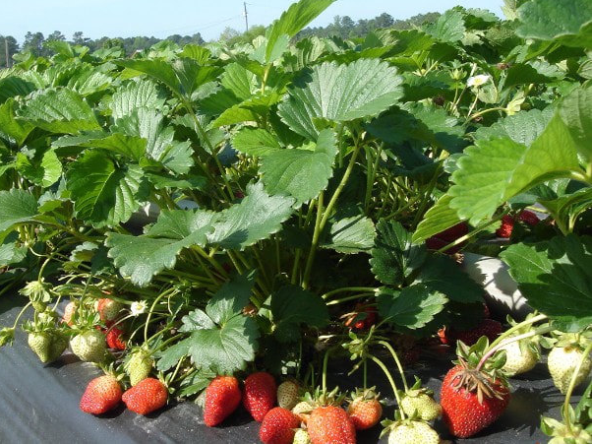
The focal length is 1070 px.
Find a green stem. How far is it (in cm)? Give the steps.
Pixel: (390, 383)
Opposite edges: (373, 354), (406, 417)
Apparent span = sqrt((406 - 373)**2 + (417 - 354)**2) = 71 px
True span ~ 4.3 cm
Depth = focal length * true span / apparent span = 1070 * 4.3 / 71 = 64.8 cm
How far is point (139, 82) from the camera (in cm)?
81.6
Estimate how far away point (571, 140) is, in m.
0.480
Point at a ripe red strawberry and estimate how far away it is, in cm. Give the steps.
Pixel: (471, 400)
Opposite edges: (446, 424), (499, 377)
Apparent span = sqrt((499 - 446)**2 + (424 - 377)**2) = 71 px
True span ~ 4.0 cm
Depth = focal length * true span / apparent span = 1070 * 4.0 / 71 = 60.3 cm
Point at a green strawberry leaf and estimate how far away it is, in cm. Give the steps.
Pixel: (509, 169)
Opposite edges: (449, 201), (571, 139)
Apparent span = sqrt((571 - 449)**2 + (201 - 139)**2) = 137 px
True span ~ 6.3 cm
Depth = focal length * true span / apparent span = 1070 * 6.3 / 137 = 49.2 cm
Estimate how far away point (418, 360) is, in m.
0.711
